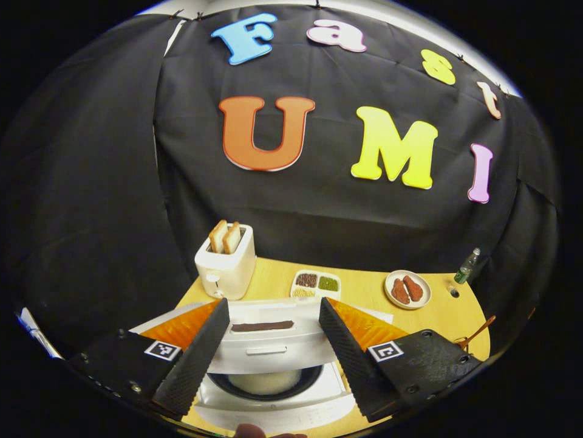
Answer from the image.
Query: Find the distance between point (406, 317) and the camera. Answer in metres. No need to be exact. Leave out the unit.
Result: 0.43
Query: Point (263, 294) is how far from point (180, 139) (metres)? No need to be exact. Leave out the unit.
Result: 0.66
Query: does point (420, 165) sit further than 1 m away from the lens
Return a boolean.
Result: false
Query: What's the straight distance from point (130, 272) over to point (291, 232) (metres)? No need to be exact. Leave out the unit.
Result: 0.66
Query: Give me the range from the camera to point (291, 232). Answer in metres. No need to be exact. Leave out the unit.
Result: 0.70
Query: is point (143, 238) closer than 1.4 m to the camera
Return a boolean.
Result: true
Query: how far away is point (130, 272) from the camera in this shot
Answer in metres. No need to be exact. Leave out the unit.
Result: 0.53
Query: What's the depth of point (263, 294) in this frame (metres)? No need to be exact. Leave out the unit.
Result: 0.53
